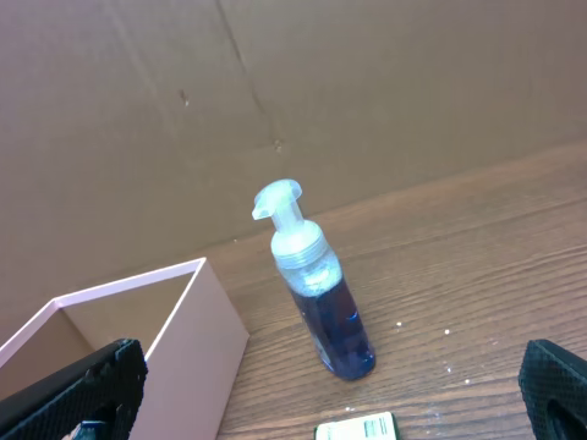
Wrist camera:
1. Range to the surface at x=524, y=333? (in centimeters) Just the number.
29.6
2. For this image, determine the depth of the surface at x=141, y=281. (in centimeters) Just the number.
41.0
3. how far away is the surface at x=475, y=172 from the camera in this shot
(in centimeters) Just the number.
56.9
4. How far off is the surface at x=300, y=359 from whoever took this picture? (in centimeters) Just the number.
36.7
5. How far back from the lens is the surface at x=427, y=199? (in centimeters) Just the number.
55.0
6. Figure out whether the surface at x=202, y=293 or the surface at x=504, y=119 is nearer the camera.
surface at x=202, y=293
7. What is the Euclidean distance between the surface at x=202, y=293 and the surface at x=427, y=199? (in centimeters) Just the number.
34.3
